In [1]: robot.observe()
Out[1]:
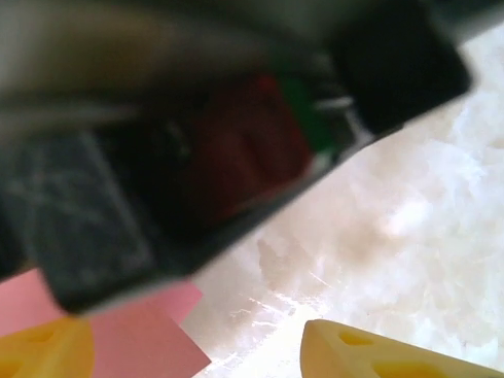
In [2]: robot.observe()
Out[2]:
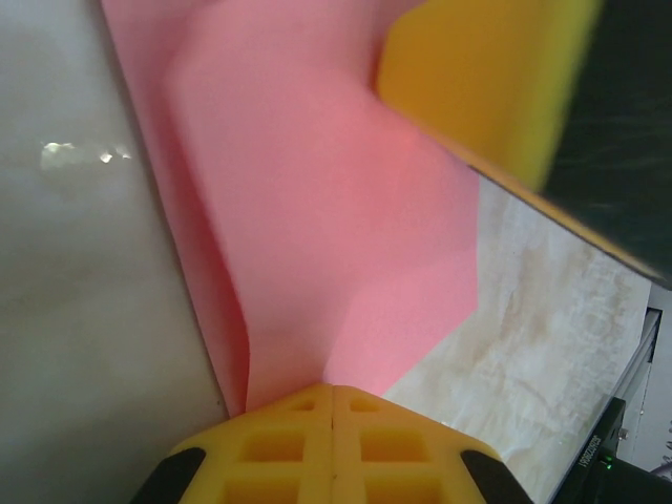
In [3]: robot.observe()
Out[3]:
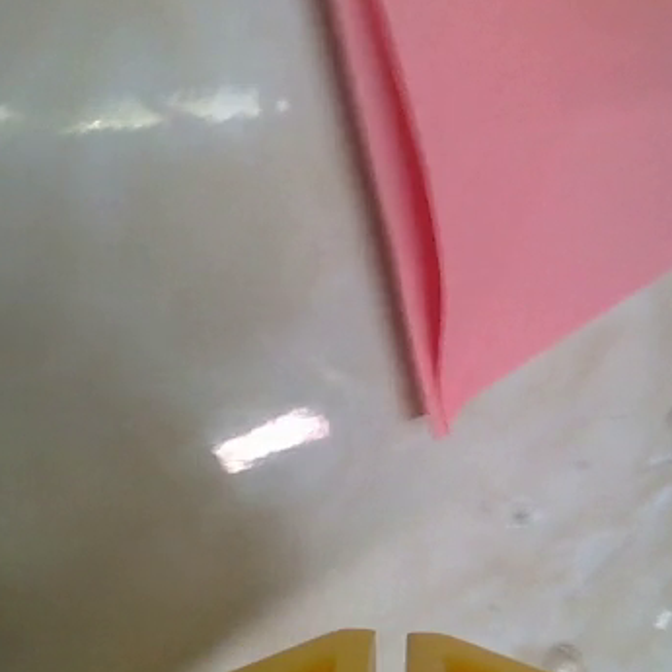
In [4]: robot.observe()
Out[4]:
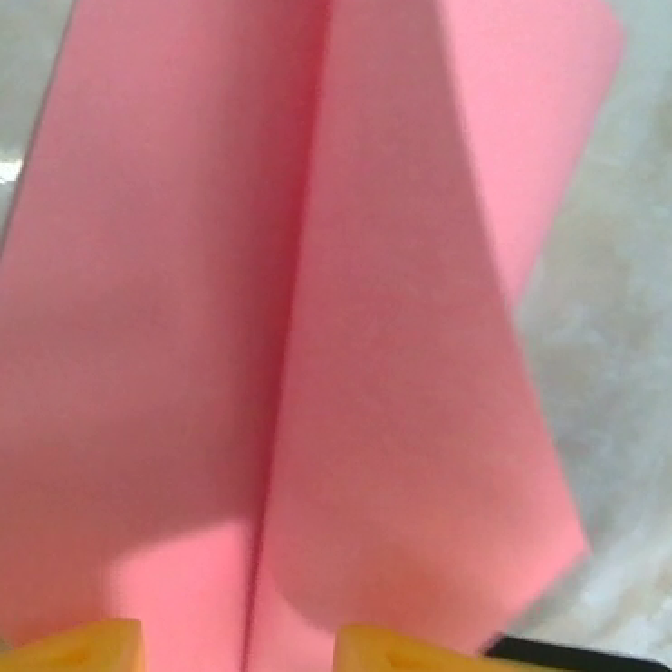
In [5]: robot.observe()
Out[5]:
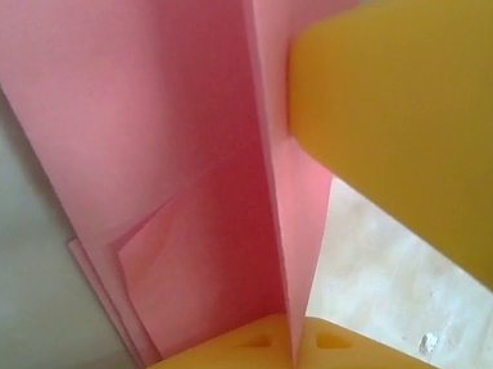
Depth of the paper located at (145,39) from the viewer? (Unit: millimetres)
approx. 74 millimeters
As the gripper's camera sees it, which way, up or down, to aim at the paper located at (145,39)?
up
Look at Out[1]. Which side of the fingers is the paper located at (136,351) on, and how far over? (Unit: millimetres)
21 millimeters to the left
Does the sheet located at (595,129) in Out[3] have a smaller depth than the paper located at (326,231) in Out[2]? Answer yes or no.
no
